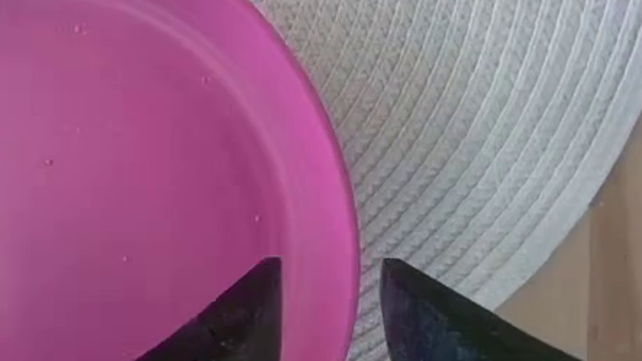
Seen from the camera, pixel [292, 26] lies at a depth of 5.6 inches.
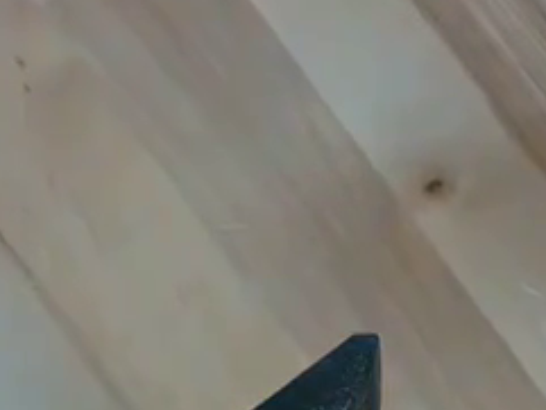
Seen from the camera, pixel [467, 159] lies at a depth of 6.9 inches.
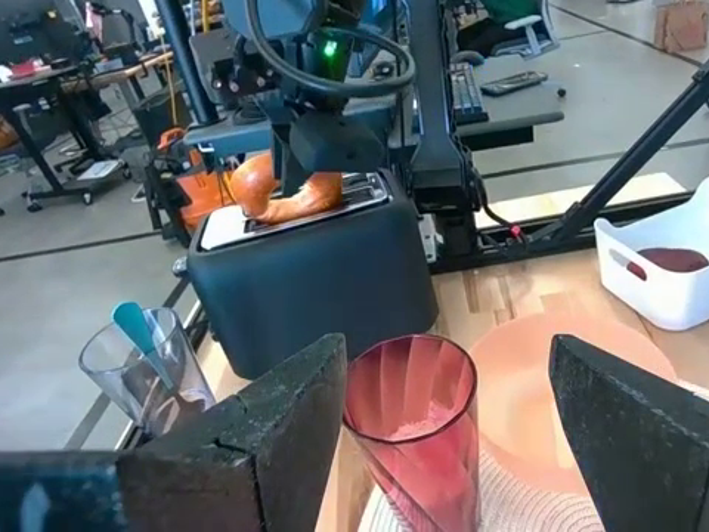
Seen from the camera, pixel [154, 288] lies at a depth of 103.1 inches.
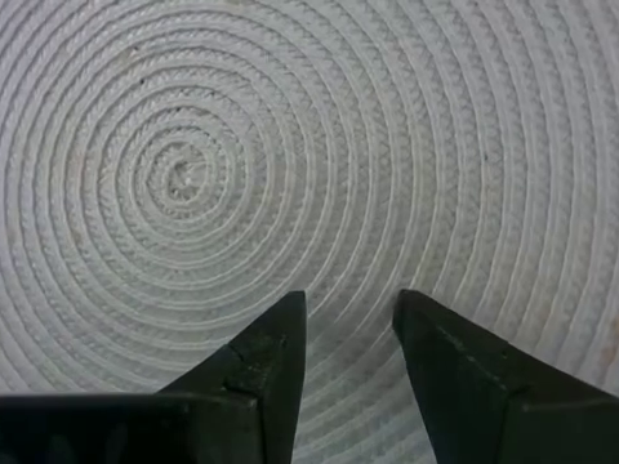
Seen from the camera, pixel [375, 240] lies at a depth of 4.0 inches.
